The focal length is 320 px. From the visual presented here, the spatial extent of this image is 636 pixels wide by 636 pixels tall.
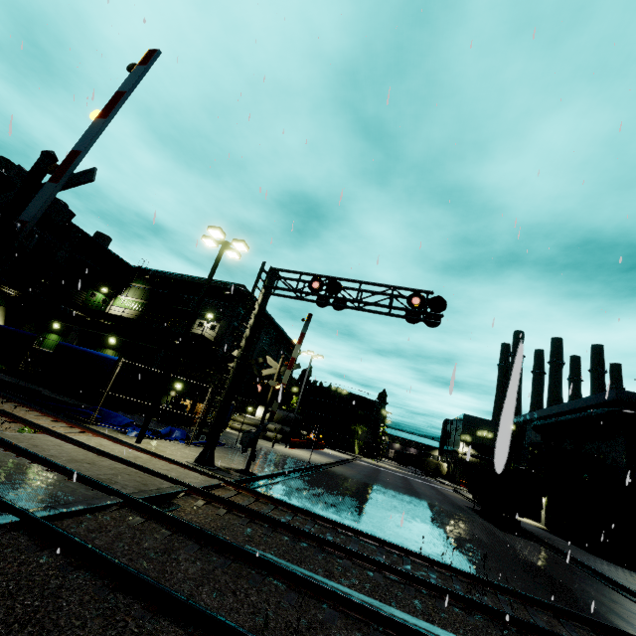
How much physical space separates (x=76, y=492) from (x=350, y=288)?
11276mm

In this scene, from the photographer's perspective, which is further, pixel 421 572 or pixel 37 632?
pixel 421 572

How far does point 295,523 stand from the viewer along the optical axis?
30.4 ft

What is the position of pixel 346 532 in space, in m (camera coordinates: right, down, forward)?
(0.84, 6.38, 9.48)

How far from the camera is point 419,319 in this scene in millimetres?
13180

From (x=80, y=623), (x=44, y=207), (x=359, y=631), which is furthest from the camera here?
(x=359, y=631)

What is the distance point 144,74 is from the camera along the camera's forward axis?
5.17 m

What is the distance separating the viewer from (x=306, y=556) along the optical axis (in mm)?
7160

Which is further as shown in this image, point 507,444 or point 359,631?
point 359,631

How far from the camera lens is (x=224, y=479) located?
35.2 feet

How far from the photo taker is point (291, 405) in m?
71.2

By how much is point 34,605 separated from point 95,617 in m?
0.68

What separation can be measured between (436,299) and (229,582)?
1050cm

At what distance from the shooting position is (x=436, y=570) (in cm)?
873

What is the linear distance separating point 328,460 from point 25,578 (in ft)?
101

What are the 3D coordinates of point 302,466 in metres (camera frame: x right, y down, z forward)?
(-1.02, 9.83, 21.03)

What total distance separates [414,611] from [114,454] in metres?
9.41

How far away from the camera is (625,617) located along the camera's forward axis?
32.8ft

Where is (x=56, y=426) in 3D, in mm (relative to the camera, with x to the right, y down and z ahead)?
(-9810, 4077, 11914)

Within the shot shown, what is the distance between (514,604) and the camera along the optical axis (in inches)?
313

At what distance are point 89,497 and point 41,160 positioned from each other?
6.20 m

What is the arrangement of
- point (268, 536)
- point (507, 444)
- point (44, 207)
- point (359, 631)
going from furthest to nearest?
point (268, 536) → point (359, 631) → point (44, 207) → point (507, 444)

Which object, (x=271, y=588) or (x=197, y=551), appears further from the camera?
(x=197, y=551)
